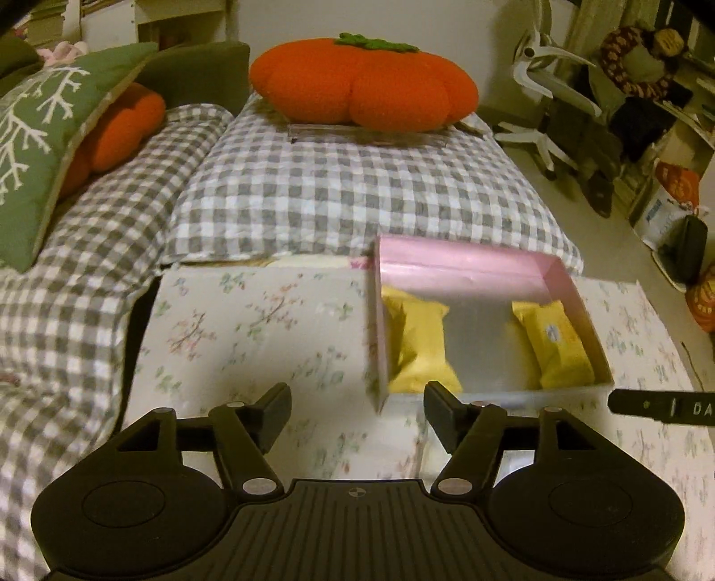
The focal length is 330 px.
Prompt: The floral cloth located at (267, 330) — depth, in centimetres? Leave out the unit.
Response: 32.4

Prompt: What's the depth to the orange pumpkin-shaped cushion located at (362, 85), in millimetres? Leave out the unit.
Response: 357

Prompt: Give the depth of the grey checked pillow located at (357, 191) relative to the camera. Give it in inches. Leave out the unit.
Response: 14.9

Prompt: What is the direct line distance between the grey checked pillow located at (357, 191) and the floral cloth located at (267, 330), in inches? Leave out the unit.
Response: 7.6

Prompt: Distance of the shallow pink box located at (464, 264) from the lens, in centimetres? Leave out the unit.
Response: 40.5

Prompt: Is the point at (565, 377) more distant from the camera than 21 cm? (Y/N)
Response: Y.

